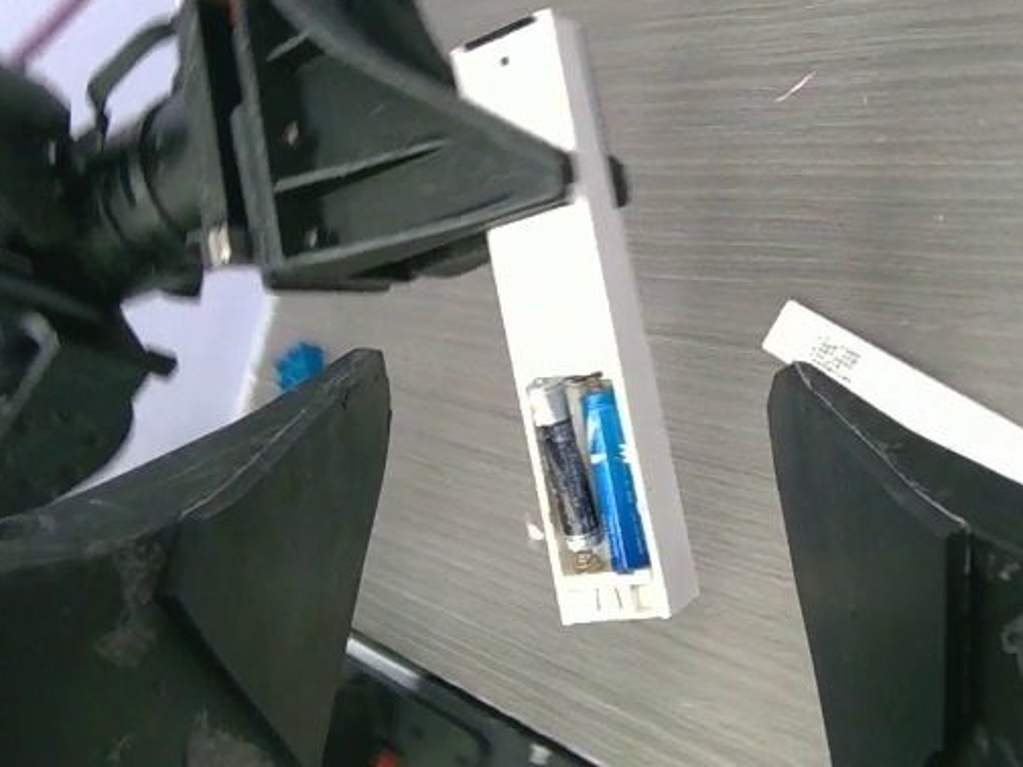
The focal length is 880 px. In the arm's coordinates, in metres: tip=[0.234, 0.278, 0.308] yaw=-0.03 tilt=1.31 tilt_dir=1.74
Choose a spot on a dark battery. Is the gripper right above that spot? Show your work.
Dark battery: pixel (544, 396)
Going straight down, the gripper lands at: (1005, 520)
Error right in the picture ≈ -0.047 m
Error up in the picture ≈ 0.014 m
Picture right, in the arm's axes = (cos(yaw), sin(yaw)) = (cos(-0.03), sin(-0.03)) = (1.000, -0.030)
Picture up, in the arm's axes = (-sin(yaw), cos(yaw)) = (0.030, 1.000)
Move = error right × picture right + error up × picture up = -0.047 × (1.000, -0.030) + 0.014 × (0.030, 1.000) = (-0.047, 0.015) m
Target = tip + move = (0.234, 0.278) + (-0.047, 0.015) = (0.187, 0.293) m
Distance to move = √((-0.047)² + 0.015²) = 0.049 m
Lined up (within 0.02 m)? 0.049 ≥ 0.02, so no
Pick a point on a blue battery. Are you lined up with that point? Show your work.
Blue battery: pixel (605, 441)
Going straight down, the gripper lands at: (1005, 520)
Error right in the picture ≈ -0.033 m
Error up in the picture ≈ 0.001 m
Picture right, in the arm's axes = (cos(yaw), sin(yaw)) = (cos(-0.03), sin(-0.03)) = (1.000, -0.030)
Picture up, in the arm's axes = (-sin(yaw), cos(yaw)) = (0.030, 1.000)
Move = error right × picture right + error up × picture up = -0.033 × (1.000, -0.030) + 0.001 × (0.030, 1.000) = (-0.033, 0.002) m
Target = tip + move = (0.234, 0.278) + (-0.033, 0.002) = (0.201, 0.280) m
Distance to move = √((-0.033)² + 0.002²) = 0.033 m
Lined up (within 0.02 m)? 0.033 ≥ 0.02, so no
